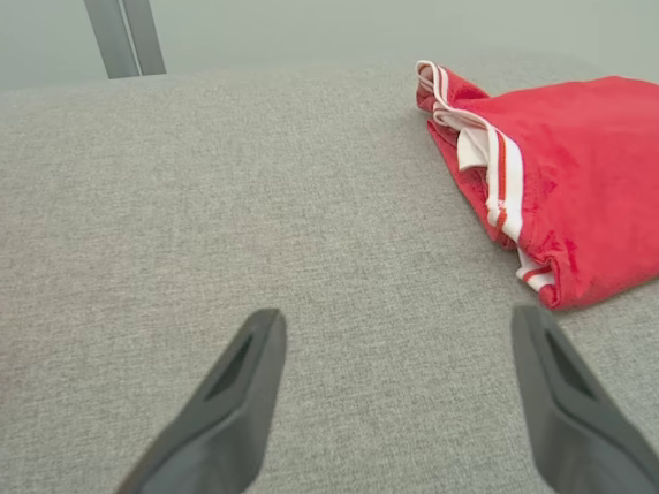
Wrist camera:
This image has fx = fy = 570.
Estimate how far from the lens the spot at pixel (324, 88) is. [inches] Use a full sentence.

Along the camera's viewing axis, the spot at pixel (324, 88) is 16 inches out.

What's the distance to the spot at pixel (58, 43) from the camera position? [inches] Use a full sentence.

Measured from the camera, the spot at pixel (58, 43) is 28 inches away.

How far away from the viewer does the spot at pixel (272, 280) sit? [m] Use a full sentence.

The camera sees the spot at pixel (272, 280) at a depth of 0.25 meters.

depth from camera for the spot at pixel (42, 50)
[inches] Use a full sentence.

From where the picture was taken, the spot at pixel (42, 50) is about 28 inches away.

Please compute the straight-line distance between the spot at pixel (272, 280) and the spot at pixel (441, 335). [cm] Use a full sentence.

Going straight from the spot at pixel (272, 280) to the spot at pixel (441, 335) covers 8 centimeters.

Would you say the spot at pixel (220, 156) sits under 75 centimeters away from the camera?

yes

